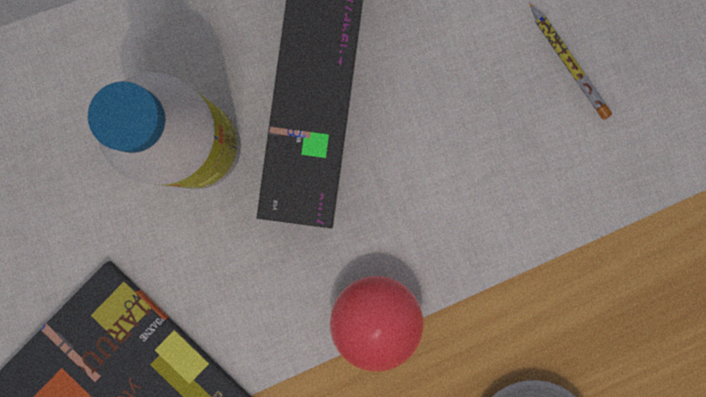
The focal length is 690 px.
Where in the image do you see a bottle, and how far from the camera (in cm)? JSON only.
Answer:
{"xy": [163, 132], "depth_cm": 31.8}

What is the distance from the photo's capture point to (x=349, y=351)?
40.1 centimetres

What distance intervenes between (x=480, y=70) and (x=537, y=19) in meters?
0.05

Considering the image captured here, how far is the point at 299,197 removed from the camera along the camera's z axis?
1.352 ft

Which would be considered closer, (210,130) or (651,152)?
(210,130)

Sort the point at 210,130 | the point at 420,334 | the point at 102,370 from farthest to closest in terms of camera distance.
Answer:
1. the point at 102,370
2. the point at 420,334
3. the point at 210,130

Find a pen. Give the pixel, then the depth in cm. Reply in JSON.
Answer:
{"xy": [570, 63], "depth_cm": 44.5}

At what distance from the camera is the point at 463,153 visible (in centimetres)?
45.1

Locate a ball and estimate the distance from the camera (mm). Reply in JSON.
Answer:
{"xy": [376, 324], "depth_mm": 393}

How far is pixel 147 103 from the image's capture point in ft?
0.98

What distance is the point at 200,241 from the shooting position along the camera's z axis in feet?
1.47

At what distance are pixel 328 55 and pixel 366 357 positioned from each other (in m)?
0.18

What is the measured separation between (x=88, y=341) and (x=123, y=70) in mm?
173

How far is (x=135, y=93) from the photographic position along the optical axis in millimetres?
300

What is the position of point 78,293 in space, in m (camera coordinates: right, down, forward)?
(-0.171, 0.060, 0.438)

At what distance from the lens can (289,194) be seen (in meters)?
0.41

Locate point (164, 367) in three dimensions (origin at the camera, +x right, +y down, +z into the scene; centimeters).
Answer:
(-11.8, 10.5, 43.8)

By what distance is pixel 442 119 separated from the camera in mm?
451

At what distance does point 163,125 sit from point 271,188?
0.11 m
